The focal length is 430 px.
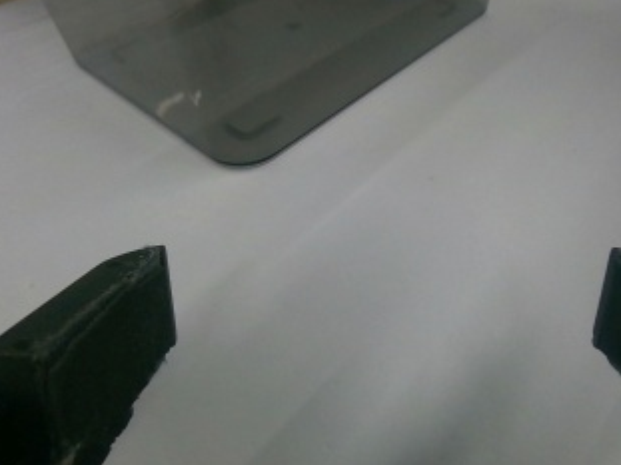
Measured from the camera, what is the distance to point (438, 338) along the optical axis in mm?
145

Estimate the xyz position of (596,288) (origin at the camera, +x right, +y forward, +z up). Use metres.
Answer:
(0.105, 0.151, -0.021)

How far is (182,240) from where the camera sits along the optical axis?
0.590 ft

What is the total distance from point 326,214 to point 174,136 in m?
0.092

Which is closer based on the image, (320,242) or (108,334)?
(108,334)

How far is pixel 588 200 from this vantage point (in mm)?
177

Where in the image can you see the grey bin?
(252, 62)

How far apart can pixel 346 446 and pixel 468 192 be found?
11.5cm

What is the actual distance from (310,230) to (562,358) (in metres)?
0.102

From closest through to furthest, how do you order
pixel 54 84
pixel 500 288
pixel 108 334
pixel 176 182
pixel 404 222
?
1. pixel 108 334
2. pixel 500 288
3. pixel 404 222
4. pixel 176 182
5. pixel 54 84

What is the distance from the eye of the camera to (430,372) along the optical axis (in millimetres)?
138

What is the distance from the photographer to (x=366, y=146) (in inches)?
8.13

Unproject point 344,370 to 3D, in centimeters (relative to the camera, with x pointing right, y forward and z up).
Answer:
(1.1, 14.2, -4.5)

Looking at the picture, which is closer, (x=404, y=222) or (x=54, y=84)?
(x=404, y=222)

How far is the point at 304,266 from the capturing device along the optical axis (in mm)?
167

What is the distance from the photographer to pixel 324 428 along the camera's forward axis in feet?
0.430

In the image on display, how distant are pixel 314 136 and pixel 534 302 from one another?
0.124 metres

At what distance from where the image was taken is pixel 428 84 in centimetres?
23.4
